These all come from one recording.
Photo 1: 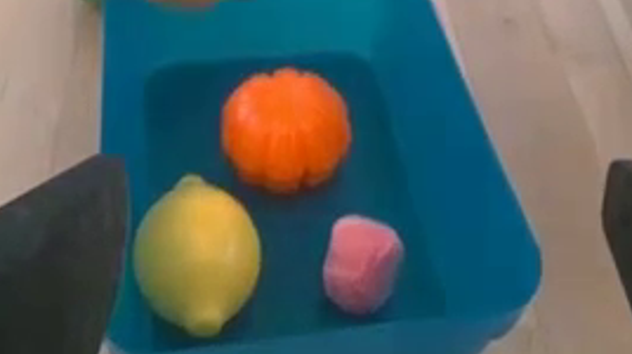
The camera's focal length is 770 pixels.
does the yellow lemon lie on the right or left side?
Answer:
Left
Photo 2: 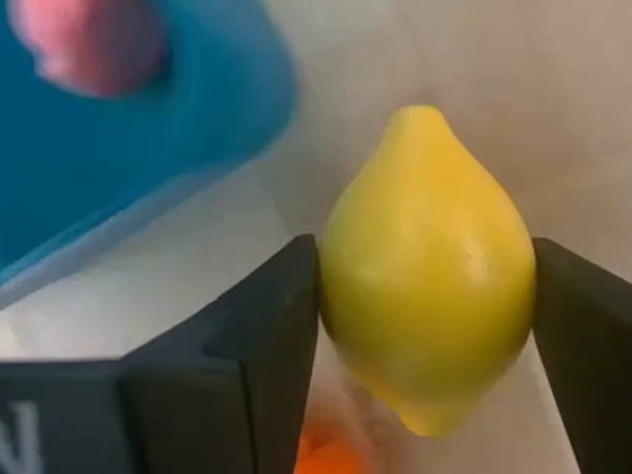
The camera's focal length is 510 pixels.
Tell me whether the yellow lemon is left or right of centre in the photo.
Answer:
Right
